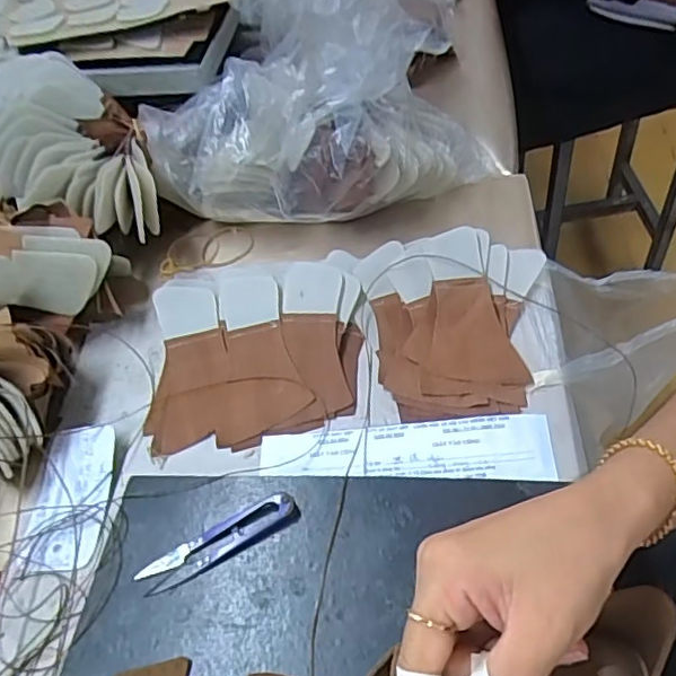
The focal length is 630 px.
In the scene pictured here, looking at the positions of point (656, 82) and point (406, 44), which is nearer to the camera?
point (406, 44)

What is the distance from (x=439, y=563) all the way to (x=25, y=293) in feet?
1.406

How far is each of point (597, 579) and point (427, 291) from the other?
31.2 cm

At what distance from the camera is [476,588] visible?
0.735ft

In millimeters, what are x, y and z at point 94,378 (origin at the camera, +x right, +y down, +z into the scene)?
(-191, 35, 537)

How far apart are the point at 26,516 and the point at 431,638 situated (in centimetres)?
33.6

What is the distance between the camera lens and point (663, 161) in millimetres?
1702

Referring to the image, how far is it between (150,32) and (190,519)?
441mm

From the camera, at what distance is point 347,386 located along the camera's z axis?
49.0 cm

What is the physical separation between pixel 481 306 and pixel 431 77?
1.207 ft

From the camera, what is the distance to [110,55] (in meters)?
0.615

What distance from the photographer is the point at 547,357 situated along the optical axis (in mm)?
476

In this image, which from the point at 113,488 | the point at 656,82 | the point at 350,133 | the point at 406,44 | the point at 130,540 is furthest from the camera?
the point at 656,82

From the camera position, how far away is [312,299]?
526mm

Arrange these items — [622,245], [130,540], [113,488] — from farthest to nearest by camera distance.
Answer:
1. [622,245]
2. [113,488]
3. [130,540]

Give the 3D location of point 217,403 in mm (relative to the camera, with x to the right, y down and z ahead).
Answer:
(-88, 51, 494)

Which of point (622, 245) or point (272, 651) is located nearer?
point (272, 651)

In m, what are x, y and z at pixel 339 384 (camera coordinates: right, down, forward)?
(0.003, 0.037, 0.490)

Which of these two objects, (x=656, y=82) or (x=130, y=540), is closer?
(x=130, y=540)

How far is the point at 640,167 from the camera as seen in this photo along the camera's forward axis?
1.700m

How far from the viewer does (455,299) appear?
49.7 cm

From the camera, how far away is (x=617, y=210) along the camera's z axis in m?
1.417

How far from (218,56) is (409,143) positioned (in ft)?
0.630
